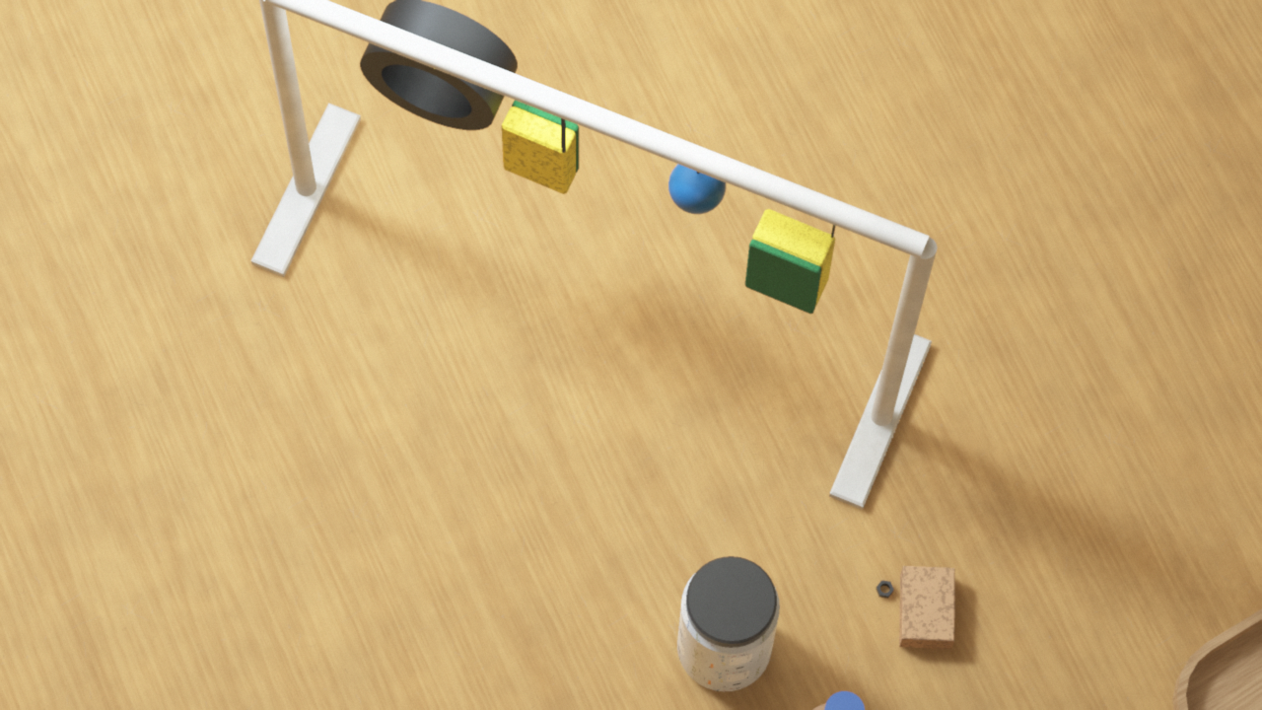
- I need to know: is the spot at (549, 168) over 21 ft from the camera? True or false?
= false
- Give me the range from the camera to the ball at (695, 190). Use feet. No need to be exact. Number only.
= 9
- Next: the sponge at (789, 261) or the spot at (638, 113), which is closer to the camera?
= sponge at (789, 261)
- What's the camera depth reading for the spot at (744, 519) (feet)? No need to be exact. Number only.
= 10
- What depth does the camera see the spot at (297, 106) at (feet)? No need to be exact. Number only.
= 9
- Kindly provide the distance between the spot at (931, 606) and the spot at (297, 106). Use feet. No need to be exact. Number only.
= 2
- camera to the spot at (600, 689) distance pls
Use feet. No need to be exact. Number only.
= 9
